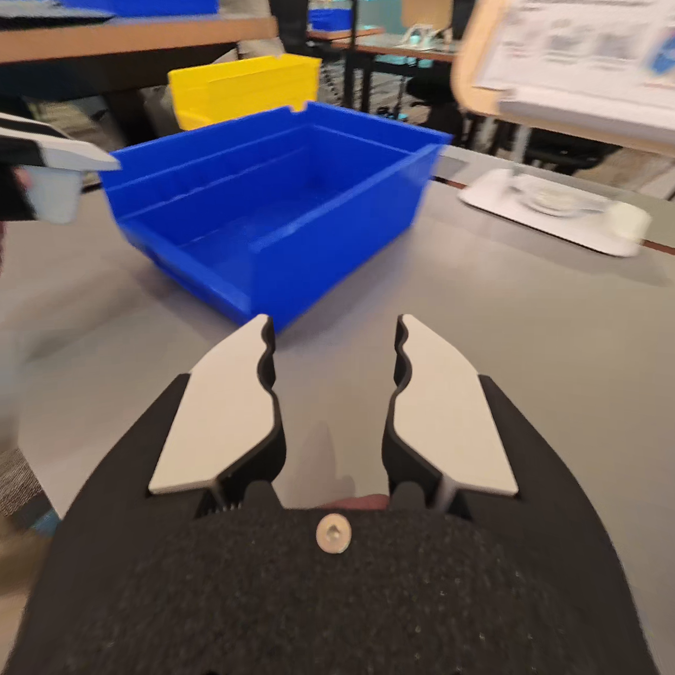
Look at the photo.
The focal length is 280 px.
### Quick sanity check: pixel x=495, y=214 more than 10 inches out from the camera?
yes

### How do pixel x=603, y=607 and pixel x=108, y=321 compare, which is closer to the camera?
pixel x=603, y=607

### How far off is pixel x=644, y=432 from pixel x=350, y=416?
approximately 8.5 inches

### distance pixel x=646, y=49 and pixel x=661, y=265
approximately 8.7 inches

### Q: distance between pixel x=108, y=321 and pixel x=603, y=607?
approximately 13.5 inches

